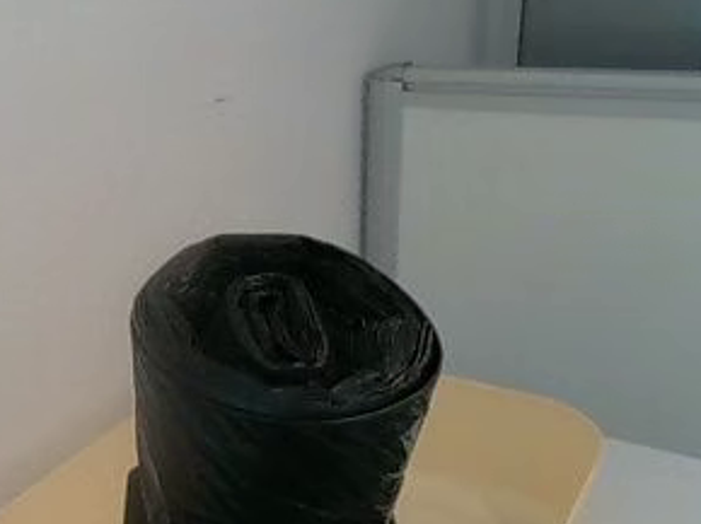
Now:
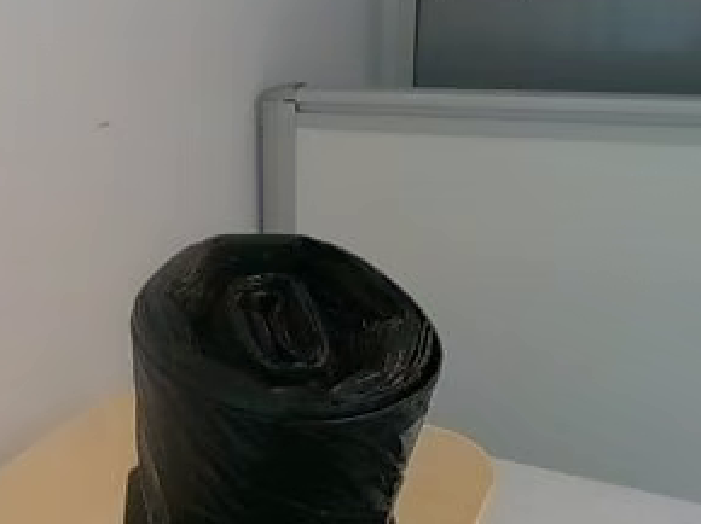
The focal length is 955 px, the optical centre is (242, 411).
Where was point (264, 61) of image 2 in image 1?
[373, 40]
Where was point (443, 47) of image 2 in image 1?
[551, 26]
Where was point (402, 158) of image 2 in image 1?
[508, 136]
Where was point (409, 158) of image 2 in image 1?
[516, 136]
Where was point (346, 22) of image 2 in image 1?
[454, 3]
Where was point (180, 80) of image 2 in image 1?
[293, 58]
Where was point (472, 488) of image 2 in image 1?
[574, 462]
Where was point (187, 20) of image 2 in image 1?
out of view
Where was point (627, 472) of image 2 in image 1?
out of view
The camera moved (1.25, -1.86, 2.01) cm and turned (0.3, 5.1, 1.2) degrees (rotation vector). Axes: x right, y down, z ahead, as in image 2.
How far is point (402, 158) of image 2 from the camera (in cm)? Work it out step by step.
Match in image 1: (508, 136)
Lens distortion: small
Corrected for the turn = (508, 136) rotated by (-0.3, -5.1, -1.2) degrees = (412, 142)
Disparity in y = 142 - 158 = -16 px
Pixels from centre = 142 - 411 = -269 px
Depth = (focal length · move down - pixels from centre · move ahead) / disparity = (955 · (-1.86) - (-269) · 2.01) / (-16) = (-1776.3 - (-540.69)) / (-16) = -1235.61 / (-16) = 77.2 cm
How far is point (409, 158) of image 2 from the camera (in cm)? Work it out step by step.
Match in image 1: (516, 136)
Lens distortion: small
Corrected for the turn = (516, 136) rotated by (-0.3, -5.1, -1.2) degrees = (420, 142)
Disparity in y = 142 - 158 = -16 px
Pixels from centre = 142 - 411 = -269 px
Depth = (focal length · move down - pixels from centre · move ahead) / disparity = (955 · (-1.86) - (-269) · 2.01) / (-16) = (-1776.3 - (-540.69)) / (-16) = -1235.61 / (-16) = 77.2 cm
